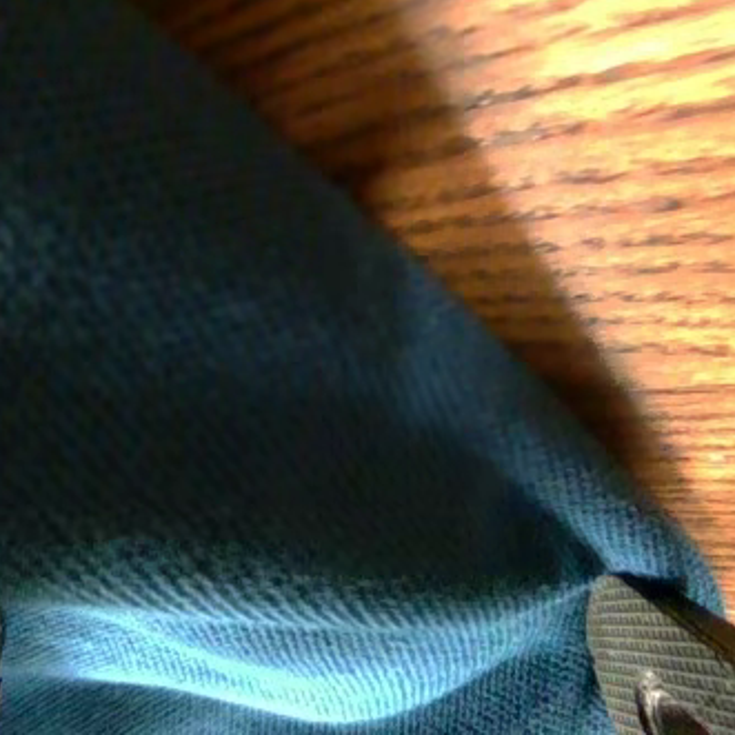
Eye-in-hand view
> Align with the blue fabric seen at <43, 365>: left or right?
left
